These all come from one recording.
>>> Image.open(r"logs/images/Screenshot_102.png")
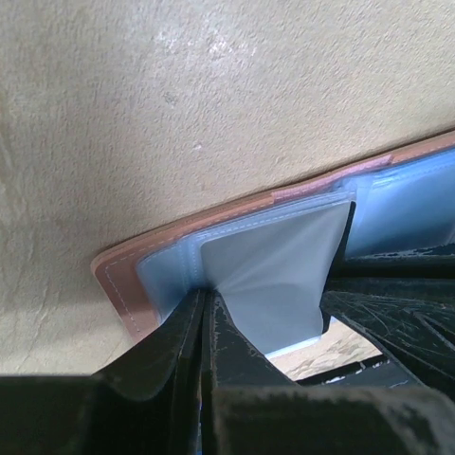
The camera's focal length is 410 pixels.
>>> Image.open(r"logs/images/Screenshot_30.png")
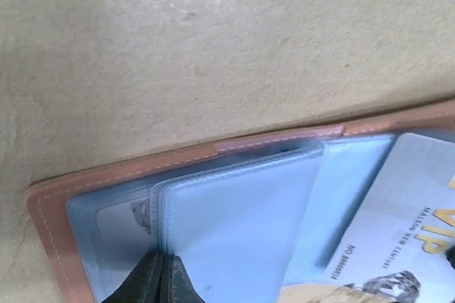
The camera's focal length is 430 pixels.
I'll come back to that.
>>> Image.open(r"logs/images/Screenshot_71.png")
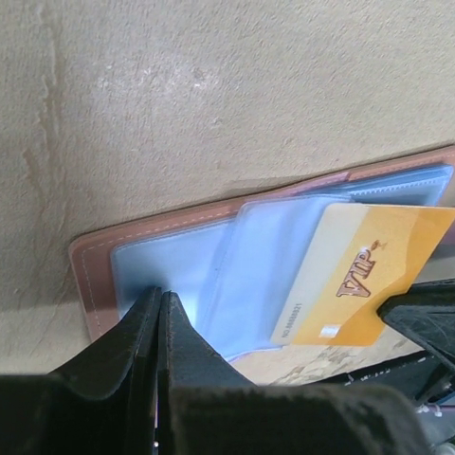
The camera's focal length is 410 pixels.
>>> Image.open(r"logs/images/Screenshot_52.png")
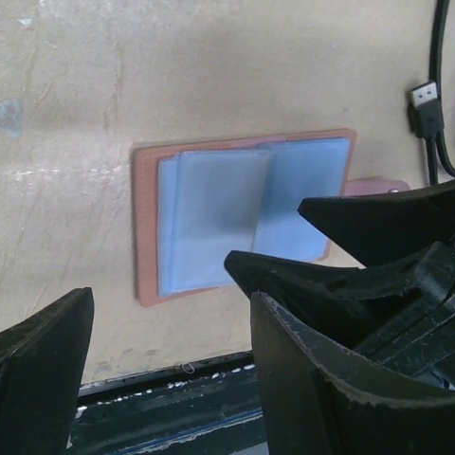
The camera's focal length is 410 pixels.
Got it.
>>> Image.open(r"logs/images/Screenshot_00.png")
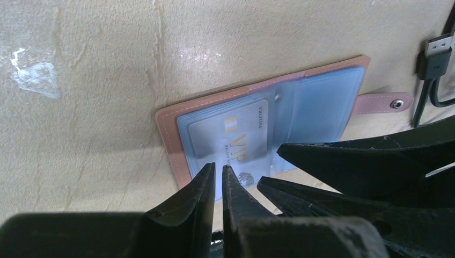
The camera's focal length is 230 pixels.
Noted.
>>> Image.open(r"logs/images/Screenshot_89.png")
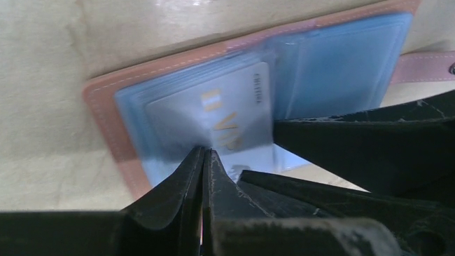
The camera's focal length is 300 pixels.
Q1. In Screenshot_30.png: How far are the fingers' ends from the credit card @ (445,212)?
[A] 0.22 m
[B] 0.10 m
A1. [B]

